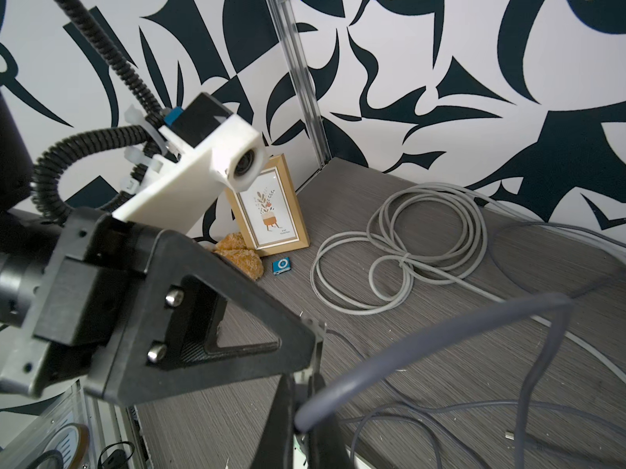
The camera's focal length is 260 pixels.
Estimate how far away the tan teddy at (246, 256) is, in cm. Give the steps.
Real size ~ 11.1 cm
Edge pixels: (222, 239), (263, 268)
Size in pixels = sqrt((263 - 222)**2 + (268 - 239)**2) = 50 px
Depth = focal length * real size / size in pixels = 260 * 11.1 / 50 = 57.7 cm
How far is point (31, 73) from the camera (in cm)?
37.0
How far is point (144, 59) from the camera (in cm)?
44.6
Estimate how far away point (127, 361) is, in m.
0.097
